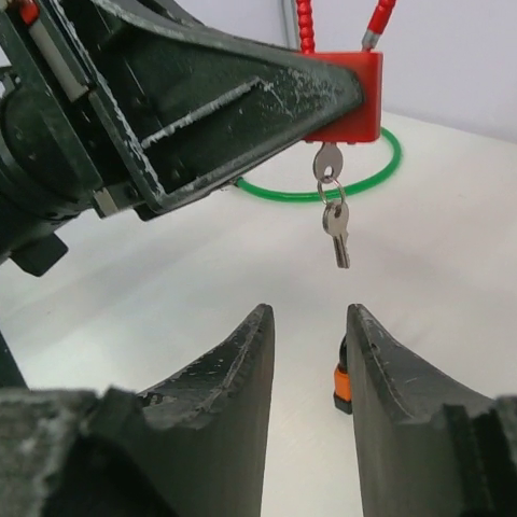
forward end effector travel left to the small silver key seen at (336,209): 4.7 centimetres
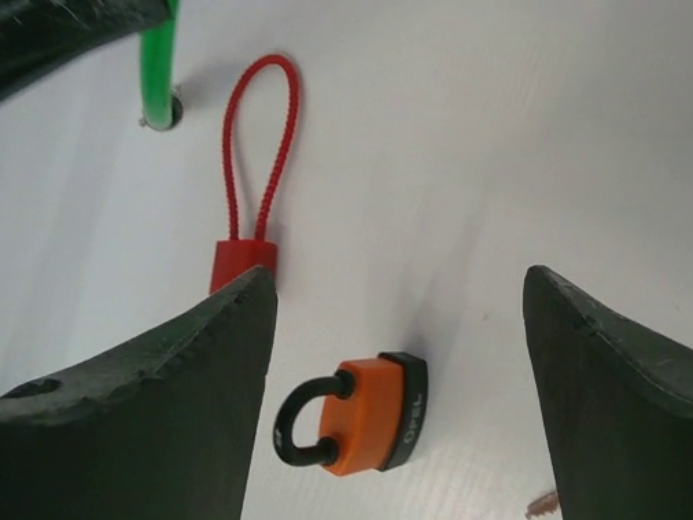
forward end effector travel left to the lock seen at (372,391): 0.7 centimetres
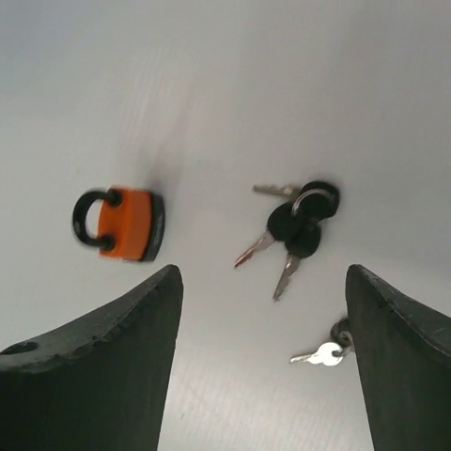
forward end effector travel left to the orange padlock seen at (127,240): 6.1 centimetres
